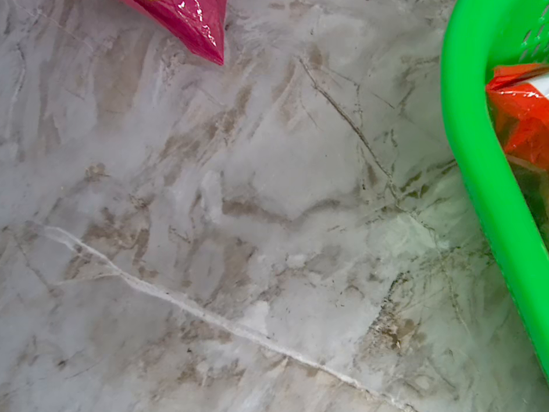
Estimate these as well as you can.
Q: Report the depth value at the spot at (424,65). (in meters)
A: Somewhere near 0.243 meters.
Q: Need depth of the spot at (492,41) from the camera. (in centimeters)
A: It's 14.4 centimeters away.
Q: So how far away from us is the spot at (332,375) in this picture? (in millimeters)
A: Somewhere near 211 millimeters.
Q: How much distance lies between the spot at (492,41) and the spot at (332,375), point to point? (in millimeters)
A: Close to 170 millimeters.
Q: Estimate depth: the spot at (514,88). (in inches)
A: Depth: 5.5 inches.
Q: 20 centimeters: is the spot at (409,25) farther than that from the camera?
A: yes
